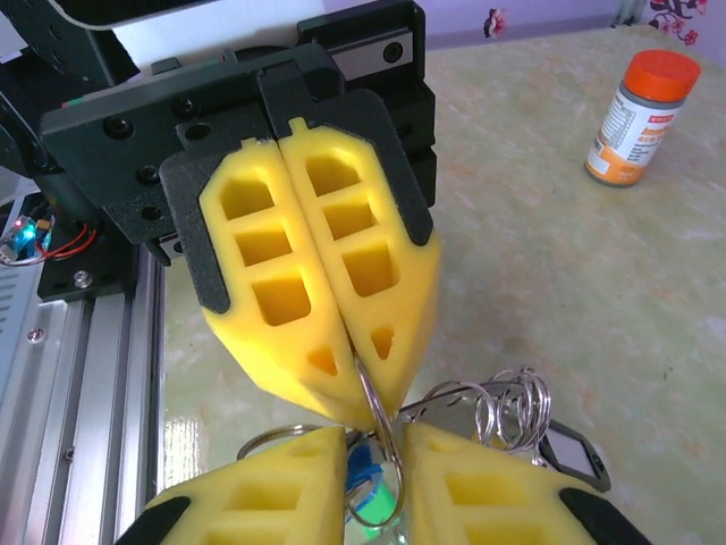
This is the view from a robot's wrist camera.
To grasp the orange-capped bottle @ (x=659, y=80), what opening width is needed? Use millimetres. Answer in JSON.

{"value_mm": 52}

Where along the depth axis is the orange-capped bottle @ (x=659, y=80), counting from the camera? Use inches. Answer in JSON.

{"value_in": 13.5}

